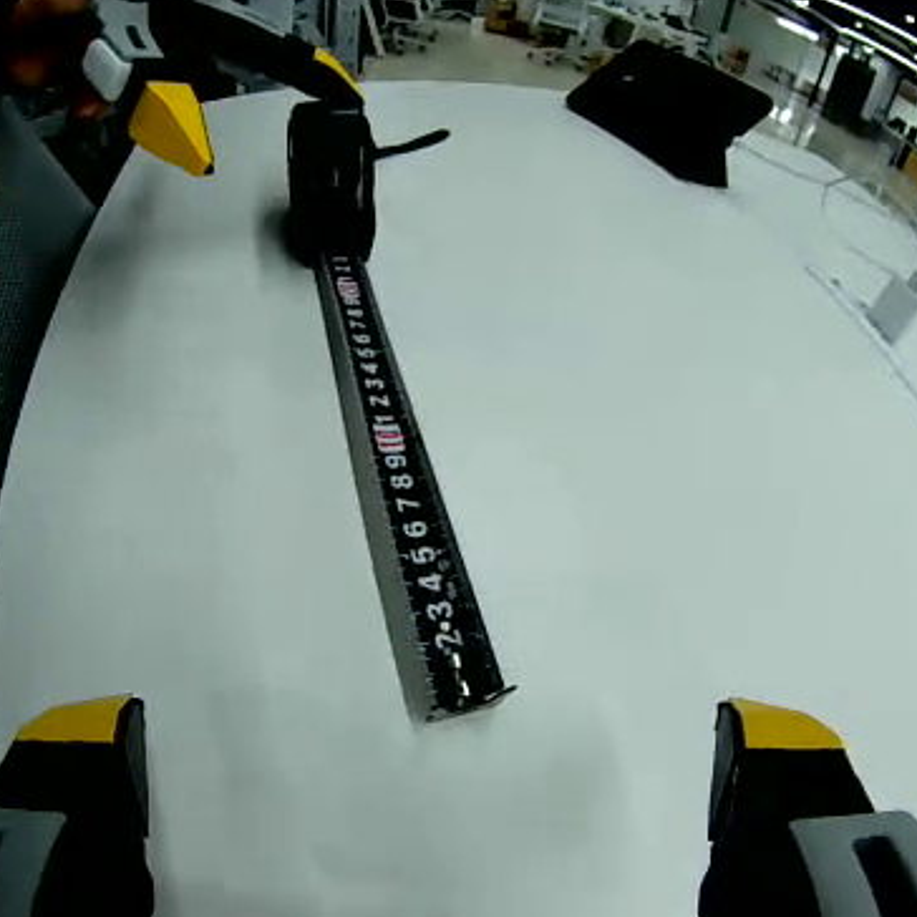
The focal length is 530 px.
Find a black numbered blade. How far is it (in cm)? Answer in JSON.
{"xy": [421, 578], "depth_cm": 16.9}
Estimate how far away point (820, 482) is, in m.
0.220
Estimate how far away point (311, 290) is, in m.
0.271
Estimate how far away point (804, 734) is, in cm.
7.9
